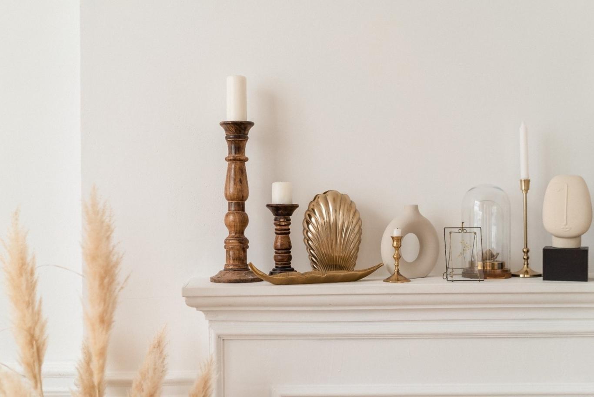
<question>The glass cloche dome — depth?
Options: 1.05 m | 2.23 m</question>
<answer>2.23 m</answer>
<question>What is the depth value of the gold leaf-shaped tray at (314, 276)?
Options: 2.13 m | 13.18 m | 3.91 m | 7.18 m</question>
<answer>2.13 m</answer>
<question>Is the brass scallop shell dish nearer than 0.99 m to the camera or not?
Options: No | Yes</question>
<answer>No</answer>
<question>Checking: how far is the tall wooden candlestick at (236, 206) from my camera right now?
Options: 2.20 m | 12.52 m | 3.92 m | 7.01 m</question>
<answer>2.20 m</answer>
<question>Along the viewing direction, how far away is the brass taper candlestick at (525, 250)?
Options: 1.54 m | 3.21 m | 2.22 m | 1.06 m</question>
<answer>2.22 m</answer>
